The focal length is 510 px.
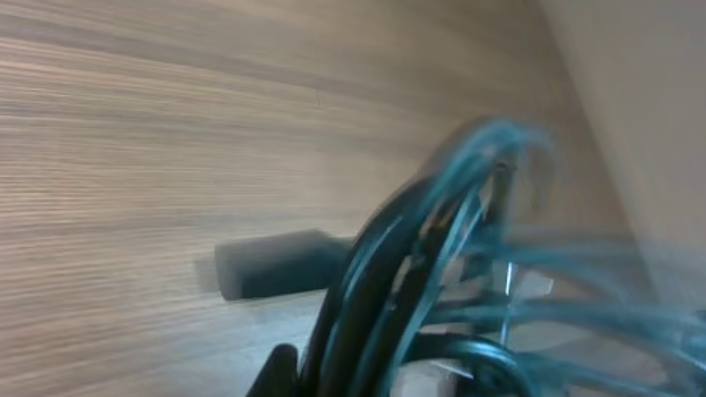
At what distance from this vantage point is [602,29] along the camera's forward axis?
2.557 ft

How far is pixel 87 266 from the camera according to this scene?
0.750 feet

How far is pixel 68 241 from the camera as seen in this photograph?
8.91 inches

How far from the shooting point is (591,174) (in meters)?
0.686

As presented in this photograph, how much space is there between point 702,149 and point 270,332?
67.2cm

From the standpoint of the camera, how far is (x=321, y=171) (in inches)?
13.91

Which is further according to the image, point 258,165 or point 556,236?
point 556,236

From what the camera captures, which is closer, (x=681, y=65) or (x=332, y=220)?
(x=332, y=220)

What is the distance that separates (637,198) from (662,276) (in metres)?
0.112

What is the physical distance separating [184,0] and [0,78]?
131 mm

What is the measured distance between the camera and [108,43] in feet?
0.902

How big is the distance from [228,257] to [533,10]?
26.03 inches

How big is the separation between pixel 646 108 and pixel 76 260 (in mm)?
765

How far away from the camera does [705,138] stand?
700 mm

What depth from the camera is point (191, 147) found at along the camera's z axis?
289 millimetres

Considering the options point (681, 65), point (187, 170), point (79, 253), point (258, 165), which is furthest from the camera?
point (681, 65)

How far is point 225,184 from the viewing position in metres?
0.295

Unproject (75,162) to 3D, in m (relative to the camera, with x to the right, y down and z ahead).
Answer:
(-0.136, -0.018, 0.240)

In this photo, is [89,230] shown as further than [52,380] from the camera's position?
Yes

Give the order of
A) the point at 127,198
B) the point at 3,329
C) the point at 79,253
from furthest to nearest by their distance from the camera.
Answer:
the point at 127,198, the point at 79,253, the point at 3,329

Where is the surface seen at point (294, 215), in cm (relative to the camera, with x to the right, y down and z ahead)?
(-3.8, 1.1, 32.3)

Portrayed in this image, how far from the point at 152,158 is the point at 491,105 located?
1.314ft

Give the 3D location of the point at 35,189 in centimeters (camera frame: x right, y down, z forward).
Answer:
(-14.6, -0.4, 22.4)
